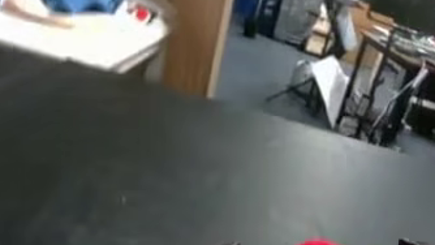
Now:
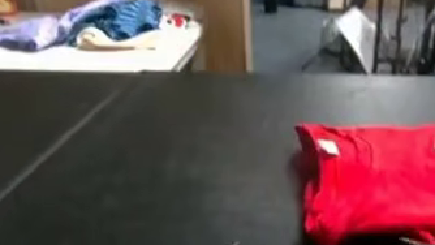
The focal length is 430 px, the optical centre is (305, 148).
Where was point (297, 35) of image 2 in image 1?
[269, 67]
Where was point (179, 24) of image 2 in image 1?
[141, 16]
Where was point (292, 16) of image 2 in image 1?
[268, 47]
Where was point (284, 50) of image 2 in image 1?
[252, 78]
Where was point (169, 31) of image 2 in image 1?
[126, 22]
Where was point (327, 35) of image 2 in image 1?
[299, 75]
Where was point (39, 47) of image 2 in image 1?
out of view
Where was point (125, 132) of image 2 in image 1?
out of view
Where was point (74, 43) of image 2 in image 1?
out of view
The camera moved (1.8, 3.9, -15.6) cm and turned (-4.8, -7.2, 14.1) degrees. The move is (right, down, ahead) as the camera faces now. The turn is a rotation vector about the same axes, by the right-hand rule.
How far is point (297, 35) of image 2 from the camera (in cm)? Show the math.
Same point in image 1: (269, 67)
Lens distortion: small
With the camera's turn undone = (269, 67) rotated by (4.8, 7.2, -14.1) degrees = (299, 35)
Shift in x = 299 - 297 = 2 px, too small to triangulate
Estimated depth ≈ 469.7 cm
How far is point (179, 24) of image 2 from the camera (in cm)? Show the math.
Same point in image 1: (141, 16)
Lens distortion: small
With the camera's turn undone = (141, 16) rotated by (4.8, 7.2, -14.1) degrees = (166, 20)
Shift in x = 166 - 179 = -13 px
Pixels from centre = 166 - 305 = -139 px
Depth = (focal length * move right - pixels from centre * move ahead) / shift = (430 * 1.8 - (-139) * (-15.6)) / (-13) = (774 - 2168.4) / (-13) = -1394.4 / (-13) = 107.3 cm
